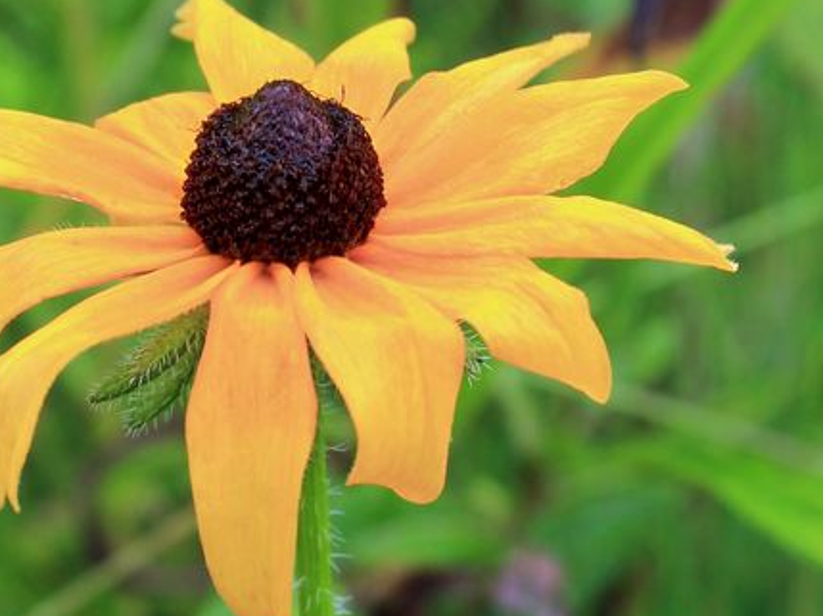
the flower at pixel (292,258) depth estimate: 9.5 in
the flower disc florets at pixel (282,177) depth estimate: 9.4 in
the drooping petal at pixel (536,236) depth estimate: 9.1 in
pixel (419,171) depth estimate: 10.0 in
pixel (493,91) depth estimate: 9.9 in
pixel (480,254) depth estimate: 9.4 in
